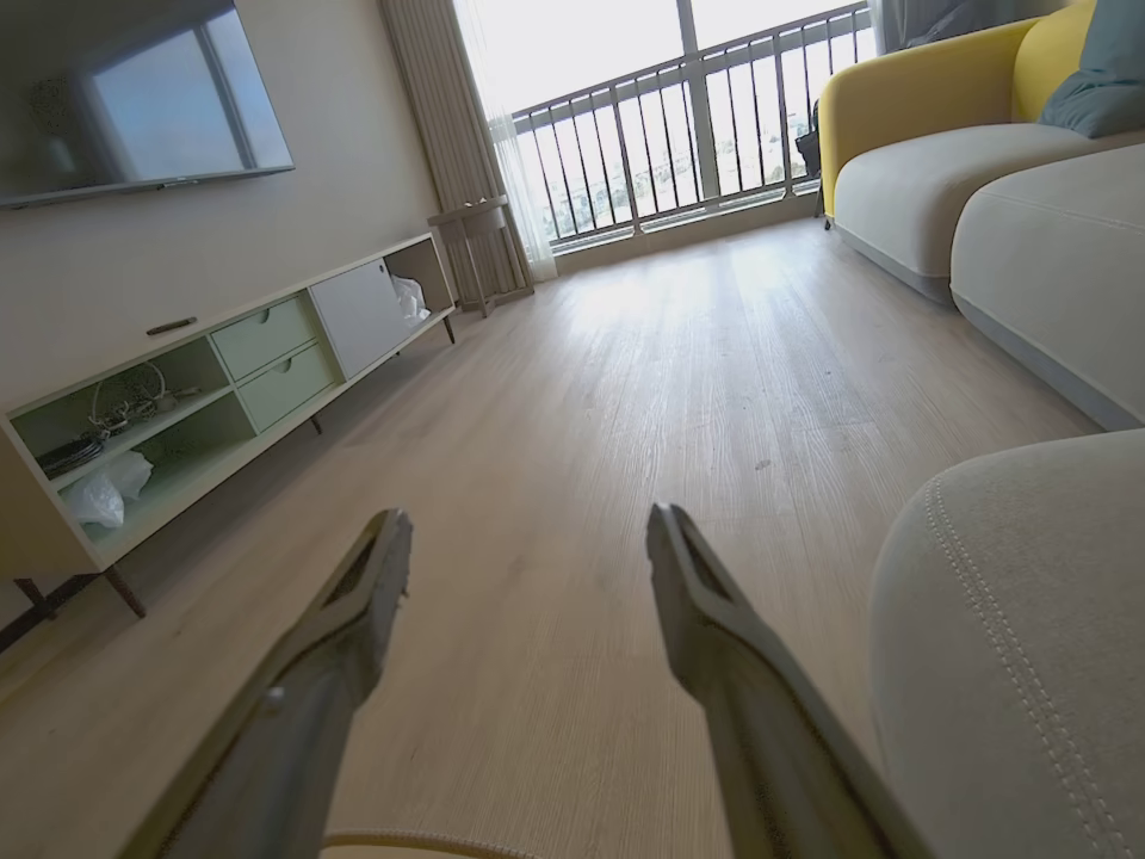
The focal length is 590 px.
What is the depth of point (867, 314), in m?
1.55
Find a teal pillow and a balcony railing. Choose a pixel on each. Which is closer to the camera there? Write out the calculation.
Teal pillow: pixel (1131, 91), depth ≈ 111.0 cm
Balcony railing: pixel (692, 123), depth ≈ 300.8 cm
Depths: 111.0 < 300.8
Closer: teal pillow
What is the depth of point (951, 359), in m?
1.21
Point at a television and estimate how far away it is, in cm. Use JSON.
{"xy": [98, 97], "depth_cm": 148.8}
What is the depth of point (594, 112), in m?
3.10
